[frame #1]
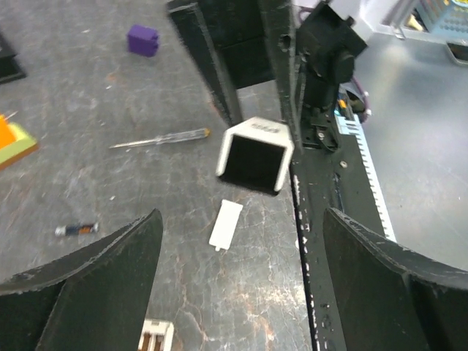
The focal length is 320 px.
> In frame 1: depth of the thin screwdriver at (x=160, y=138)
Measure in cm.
43.1 centimeters
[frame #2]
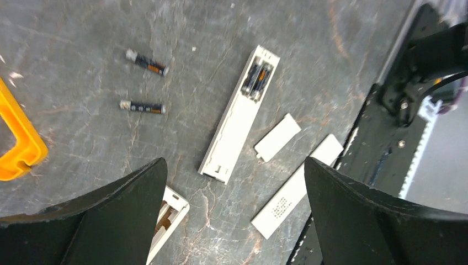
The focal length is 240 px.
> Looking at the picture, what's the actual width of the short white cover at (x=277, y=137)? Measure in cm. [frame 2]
2.4 centimeters
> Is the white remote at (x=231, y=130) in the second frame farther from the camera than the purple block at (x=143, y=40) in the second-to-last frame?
no
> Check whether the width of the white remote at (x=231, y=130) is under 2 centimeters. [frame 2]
no
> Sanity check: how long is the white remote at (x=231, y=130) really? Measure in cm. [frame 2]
14.8 centimeters
